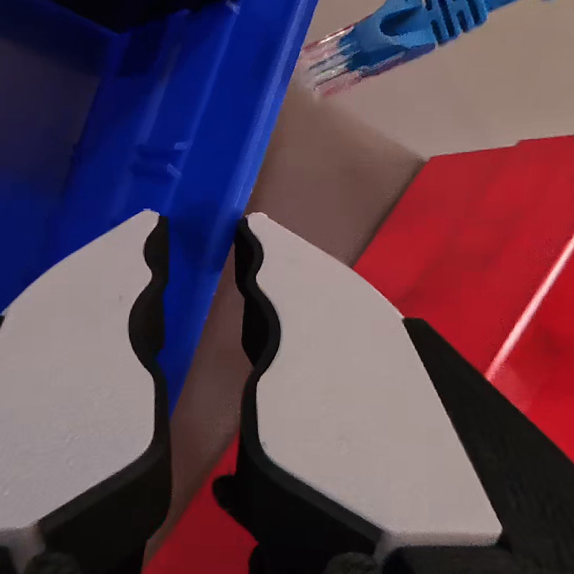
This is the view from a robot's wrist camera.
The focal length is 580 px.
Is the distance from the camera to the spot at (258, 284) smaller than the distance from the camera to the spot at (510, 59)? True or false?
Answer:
True.
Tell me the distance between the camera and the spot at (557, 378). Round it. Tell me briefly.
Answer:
Maybe 41 cm.
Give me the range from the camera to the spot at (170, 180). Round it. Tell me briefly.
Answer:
Close to 15 cm.
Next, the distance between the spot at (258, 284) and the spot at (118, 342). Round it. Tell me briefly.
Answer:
Estimated: 3 cm.
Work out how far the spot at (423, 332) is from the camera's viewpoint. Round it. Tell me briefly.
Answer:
Somewhere near 10 cm.
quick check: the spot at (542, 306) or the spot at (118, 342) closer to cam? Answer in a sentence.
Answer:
That's the spot at (118, 342).
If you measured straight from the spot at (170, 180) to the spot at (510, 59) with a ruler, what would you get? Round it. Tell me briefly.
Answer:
Just about 26 cm.
